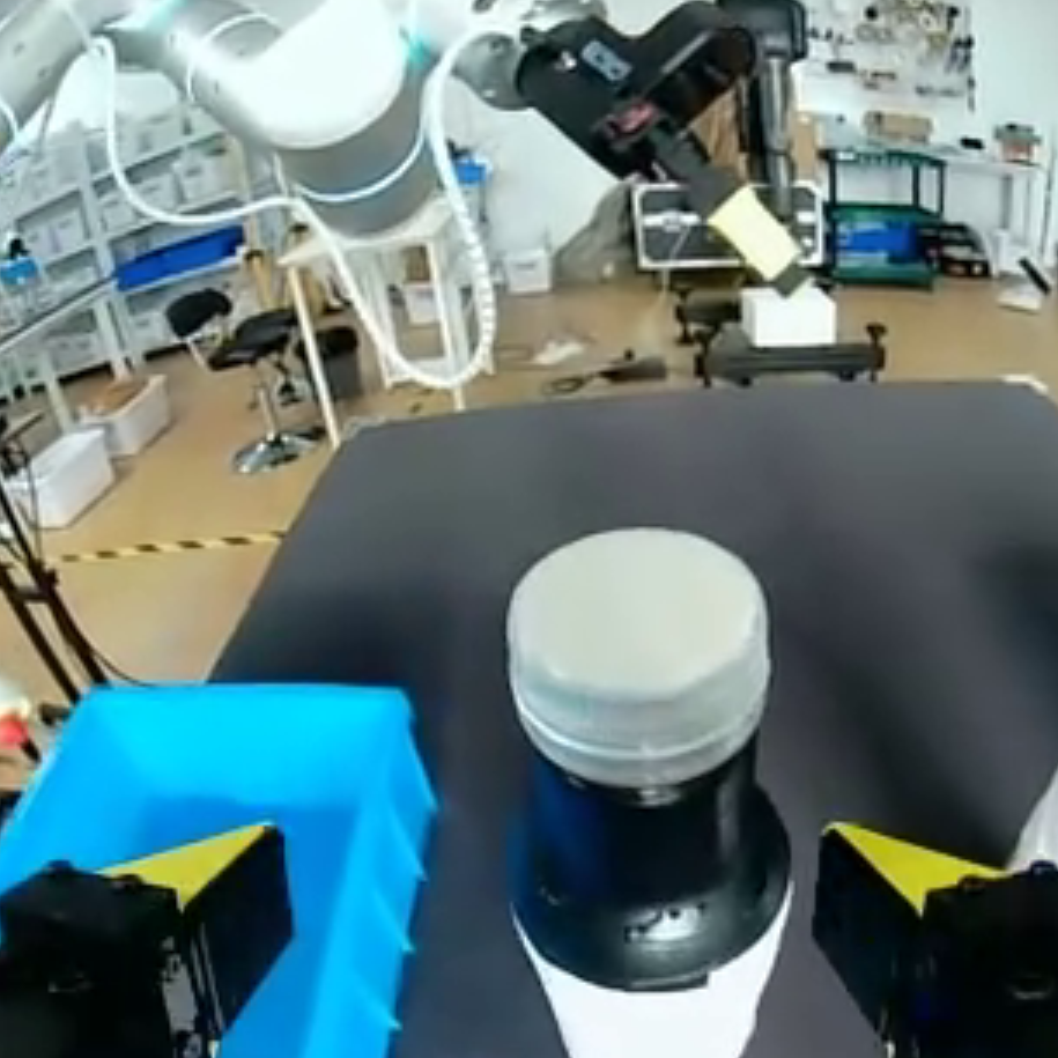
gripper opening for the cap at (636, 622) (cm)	3.7
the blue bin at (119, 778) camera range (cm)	29.5
